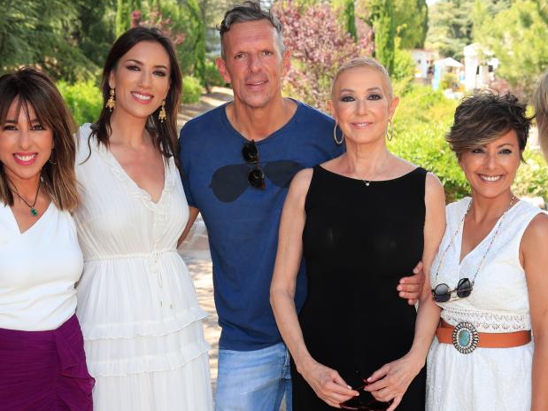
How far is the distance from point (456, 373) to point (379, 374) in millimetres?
272

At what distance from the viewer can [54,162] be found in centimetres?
275

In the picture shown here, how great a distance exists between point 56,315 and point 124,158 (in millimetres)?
700

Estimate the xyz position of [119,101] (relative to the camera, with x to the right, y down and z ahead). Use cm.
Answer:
(-62, -42, 303)

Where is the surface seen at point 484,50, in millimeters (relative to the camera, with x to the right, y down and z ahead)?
(5545, -4063, 19543)

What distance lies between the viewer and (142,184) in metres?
2.94

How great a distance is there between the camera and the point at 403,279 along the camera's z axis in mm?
2559

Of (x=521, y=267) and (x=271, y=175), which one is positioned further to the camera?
(x=271, y=175)

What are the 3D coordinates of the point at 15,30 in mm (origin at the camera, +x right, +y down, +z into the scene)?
(-3532, -2388, 10427)

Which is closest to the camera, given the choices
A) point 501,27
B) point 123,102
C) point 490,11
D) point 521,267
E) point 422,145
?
point 521,267

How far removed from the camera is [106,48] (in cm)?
2533

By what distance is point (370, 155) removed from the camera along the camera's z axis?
106 inches

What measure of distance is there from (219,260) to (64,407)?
0.86 meters

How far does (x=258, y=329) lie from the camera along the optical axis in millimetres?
3046

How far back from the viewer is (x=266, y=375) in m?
3.07

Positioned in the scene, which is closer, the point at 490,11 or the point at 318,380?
the point at 318,380

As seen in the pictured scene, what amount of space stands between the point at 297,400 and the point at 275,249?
636 millimetres

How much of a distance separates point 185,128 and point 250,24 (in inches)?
20.7

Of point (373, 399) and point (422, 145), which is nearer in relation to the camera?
point (373, 399)

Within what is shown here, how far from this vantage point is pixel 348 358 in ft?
8.42

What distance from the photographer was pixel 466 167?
8.42 ft

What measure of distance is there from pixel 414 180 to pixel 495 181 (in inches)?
10.9

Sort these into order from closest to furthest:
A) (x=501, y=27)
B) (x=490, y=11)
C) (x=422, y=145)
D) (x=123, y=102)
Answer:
(x=123, y=102), (x=422, y=145), (x=501, y=27), (x=490, y=11)
